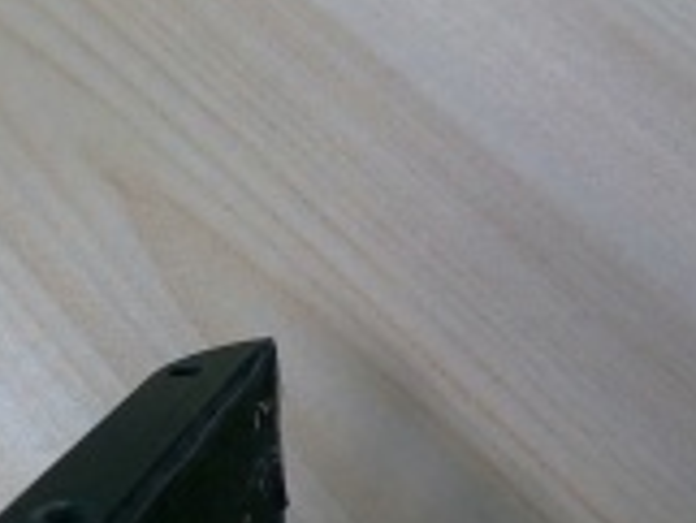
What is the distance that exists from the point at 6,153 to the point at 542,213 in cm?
7.8

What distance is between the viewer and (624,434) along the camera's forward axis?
0.377 ft

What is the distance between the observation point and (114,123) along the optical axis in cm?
14.6

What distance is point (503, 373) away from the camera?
121 millimetres

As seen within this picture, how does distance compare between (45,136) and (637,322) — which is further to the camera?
(45,136)

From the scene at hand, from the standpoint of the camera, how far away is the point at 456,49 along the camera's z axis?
137mm

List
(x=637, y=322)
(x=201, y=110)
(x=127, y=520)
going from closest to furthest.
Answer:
(x=127, y=520)
(x=637, y=322)
(x=201, y=110)

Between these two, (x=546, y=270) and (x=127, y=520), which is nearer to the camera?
(x=127, y=520)

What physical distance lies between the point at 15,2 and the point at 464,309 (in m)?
0.09

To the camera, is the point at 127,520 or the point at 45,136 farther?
the point at 45,136

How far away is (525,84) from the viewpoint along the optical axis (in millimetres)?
133

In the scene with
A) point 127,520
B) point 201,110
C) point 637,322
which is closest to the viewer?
point 127,520

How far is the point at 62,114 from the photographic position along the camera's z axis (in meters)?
0.15

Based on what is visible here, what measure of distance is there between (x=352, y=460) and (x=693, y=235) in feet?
0.18

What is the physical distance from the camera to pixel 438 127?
0.13m

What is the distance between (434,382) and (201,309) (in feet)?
0.11

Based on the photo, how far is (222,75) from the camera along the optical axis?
5.69 inches

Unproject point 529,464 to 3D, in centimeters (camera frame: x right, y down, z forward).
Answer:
(2.3, 2.6, 11.7)

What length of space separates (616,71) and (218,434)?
80 millimetres

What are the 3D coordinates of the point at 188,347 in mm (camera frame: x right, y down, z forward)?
(-21, 12, 133)

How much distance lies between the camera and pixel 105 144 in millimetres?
145

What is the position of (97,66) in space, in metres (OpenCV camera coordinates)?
(-0.036, -0.028, 0.150)

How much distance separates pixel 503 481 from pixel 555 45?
62 millimetres
